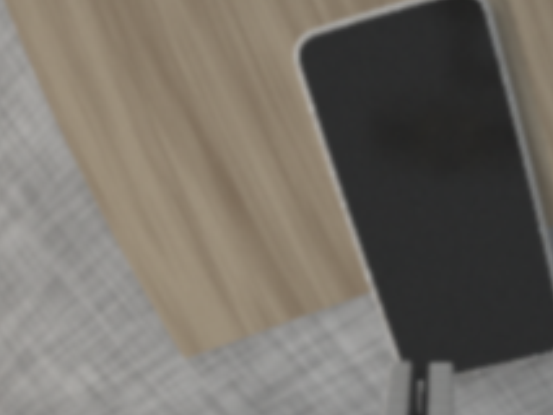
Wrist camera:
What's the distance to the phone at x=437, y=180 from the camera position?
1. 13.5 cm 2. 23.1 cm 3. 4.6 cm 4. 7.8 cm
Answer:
2
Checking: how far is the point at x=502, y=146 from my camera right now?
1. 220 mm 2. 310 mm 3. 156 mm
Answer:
1
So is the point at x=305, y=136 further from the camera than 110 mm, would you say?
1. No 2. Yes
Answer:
2
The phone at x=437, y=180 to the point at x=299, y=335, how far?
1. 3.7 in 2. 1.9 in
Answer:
1
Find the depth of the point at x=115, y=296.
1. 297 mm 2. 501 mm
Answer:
1
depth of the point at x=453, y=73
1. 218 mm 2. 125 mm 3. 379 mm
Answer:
1
